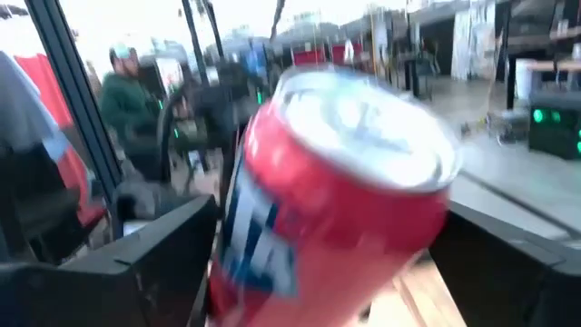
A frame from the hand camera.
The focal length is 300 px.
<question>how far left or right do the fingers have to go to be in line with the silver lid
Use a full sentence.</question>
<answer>Measured sideways from the fingers, the position of the silver lid is 12 mm right.</answer>
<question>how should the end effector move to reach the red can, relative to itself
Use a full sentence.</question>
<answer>The displacement from the fingertips to the red can in the end-effector frame is 2 mm right, 32 mm up and 38 mm back.</answer>
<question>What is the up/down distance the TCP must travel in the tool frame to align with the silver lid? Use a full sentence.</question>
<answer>The vertical component of the silver lid's offset from the gripper axis, in the wrist image, is 35 mm up.</answer>
